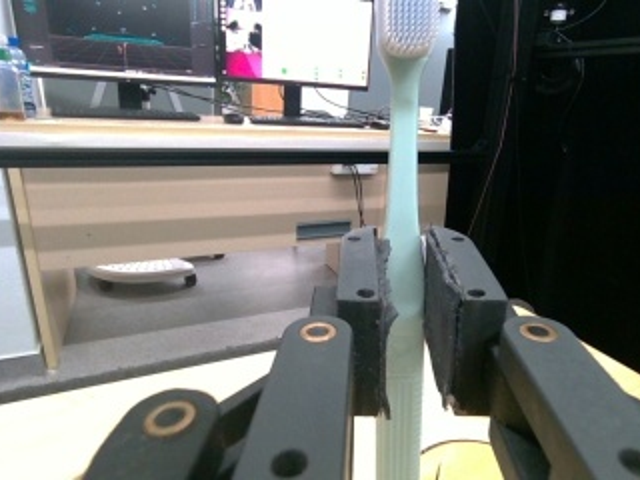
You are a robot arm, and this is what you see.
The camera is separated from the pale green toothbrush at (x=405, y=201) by 0.1 m.
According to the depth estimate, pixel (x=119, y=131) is 1.2 m from the camera.
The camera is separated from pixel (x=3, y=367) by 1.3 m.
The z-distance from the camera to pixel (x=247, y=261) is 2.3 m.
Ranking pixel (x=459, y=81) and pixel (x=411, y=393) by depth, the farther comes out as pixel (x=459, y=81).
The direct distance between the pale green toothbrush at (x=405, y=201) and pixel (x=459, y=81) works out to 1.4 m.
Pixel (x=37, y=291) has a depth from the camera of 1.3 m.
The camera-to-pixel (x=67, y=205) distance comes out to 1.3 m.
